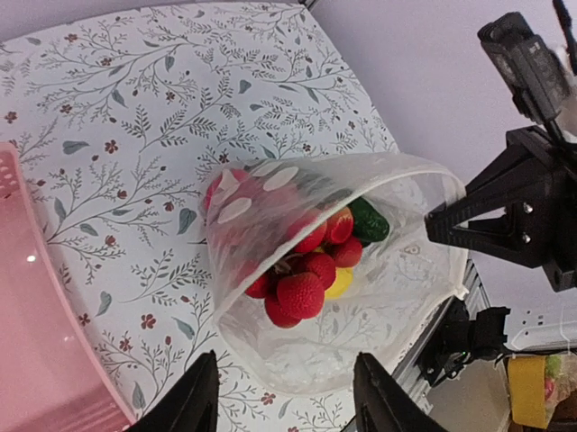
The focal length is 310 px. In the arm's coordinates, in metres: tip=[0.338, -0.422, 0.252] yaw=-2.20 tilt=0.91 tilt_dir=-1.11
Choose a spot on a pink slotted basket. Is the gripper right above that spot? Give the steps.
Pink slotted basket: at (57, 389)
Spot straight below the gripper: (168, 326)
Error right in the picture ≈ -0.120 m
Error up in the picture ≈ -0.078 m
Picture right, in the arm's axes = (cos(yaw), sin(yaw)) = (cos(-2.20), sin(-2.20)) = (-0.589, -0.808)
Picture up, in the arm's axes = (-sin(yaw), cos(yaw)) = (0.808, -0.589)
Move = error right · picture right + error up · picture up = -0.120 · (-0.589, -0.808) + (-0.078) · (0.808, -0.589) = (0.008, 0.143) m
Target = tip + move = (0.338, -0.422) + (0.008, 0.143) = (0.346, -0.279) m
Distance to move = √(0.008² + 0.143²) = 0.143 m
Lined up (within 0.02 m)? 0.143 ≥ 0.02, so no
